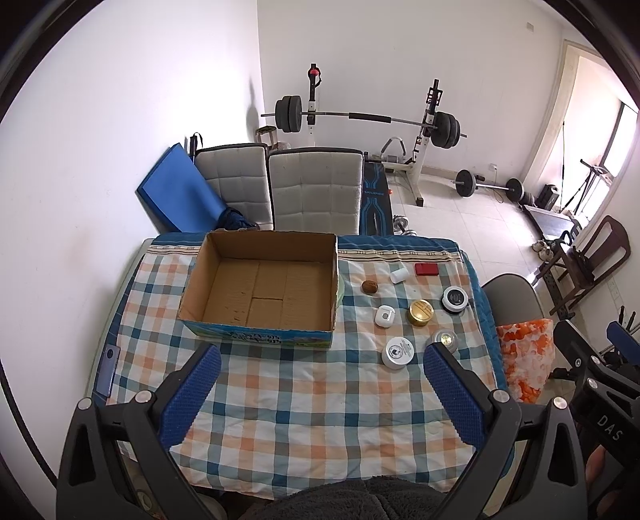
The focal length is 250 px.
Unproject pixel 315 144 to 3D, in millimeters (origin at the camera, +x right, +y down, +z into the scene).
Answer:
(-50, -1220, 2131)

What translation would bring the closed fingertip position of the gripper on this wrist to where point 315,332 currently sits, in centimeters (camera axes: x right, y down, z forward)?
(-1.0, 7.8, 31.7)

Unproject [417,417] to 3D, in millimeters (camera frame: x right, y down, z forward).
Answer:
(206, 311, 428)

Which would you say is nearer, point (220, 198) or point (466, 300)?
point (466, 300)

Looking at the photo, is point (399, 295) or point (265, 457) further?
point (399, 295)

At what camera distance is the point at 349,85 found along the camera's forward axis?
1.66m

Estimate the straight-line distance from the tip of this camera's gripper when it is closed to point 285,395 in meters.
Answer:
0.41

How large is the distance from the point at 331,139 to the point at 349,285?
6.362 feet

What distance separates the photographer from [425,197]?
2.11 m

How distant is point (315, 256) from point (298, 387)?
1.102 ft

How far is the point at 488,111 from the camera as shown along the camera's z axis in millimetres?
1598

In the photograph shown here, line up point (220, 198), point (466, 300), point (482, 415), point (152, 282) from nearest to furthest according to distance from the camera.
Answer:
point (482, 415)
point (466, 300)
point (152, 282)
point (220, 198)

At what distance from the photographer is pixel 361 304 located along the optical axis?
1.978 ft

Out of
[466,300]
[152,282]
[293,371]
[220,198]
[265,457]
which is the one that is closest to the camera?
[265,457]

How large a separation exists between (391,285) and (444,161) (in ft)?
7.48

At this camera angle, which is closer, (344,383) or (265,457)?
(265,457)

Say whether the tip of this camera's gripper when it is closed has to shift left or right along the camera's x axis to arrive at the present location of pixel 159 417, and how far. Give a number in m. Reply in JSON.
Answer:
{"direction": "left", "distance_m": 0.056}

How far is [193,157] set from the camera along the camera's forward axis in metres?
0.96

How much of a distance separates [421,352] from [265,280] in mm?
434

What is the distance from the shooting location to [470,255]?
1.69m

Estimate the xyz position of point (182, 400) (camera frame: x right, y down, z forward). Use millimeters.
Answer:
(-54, 50, 75)

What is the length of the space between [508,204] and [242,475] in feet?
10.49

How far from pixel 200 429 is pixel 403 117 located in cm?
250.5

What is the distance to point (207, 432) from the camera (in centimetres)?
40.4

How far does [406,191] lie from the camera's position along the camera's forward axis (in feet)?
7.02

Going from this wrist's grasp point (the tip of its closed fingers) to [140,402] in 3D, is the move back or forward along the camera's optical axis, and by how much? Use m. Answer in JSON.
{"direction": "back", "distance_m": 0.068}

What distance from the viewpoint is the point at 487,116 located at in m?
1.65
